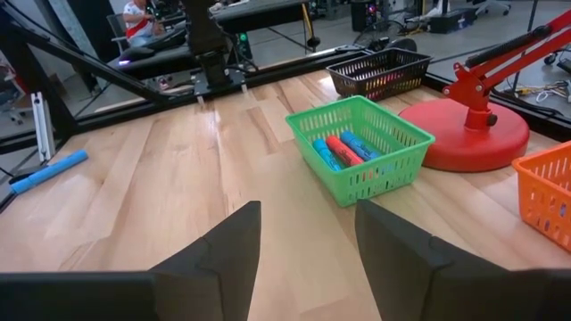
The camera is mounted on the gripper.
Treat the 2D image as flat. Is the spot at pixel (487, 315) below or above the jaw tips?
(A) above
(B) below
B
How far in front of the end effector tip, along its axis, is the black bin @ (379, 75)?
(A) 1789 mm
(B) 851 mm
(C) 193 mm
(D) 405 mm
D
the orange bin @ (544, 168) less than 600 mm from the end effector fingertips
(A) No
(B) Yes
B
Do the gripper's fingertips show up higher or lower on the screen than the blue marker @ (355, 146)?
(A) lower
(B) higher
A
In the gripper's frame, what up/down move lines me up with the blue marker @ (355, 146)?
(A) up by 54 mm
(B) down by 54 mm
B
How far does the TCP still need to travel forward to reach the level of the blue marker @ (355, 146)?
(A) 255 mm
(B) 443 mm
A
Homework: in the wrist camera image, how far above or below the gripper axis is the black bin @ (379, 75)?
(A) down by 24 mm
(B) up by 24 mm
B
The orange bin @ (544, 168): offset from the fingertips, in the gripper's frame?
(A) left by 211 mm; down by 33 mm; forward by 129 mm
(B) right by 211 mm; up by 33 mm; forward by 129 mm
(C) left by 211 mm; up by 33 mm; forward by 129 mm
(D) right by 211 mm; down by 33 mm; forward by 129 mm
D
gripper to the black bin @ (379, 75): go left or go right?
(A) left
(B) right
B
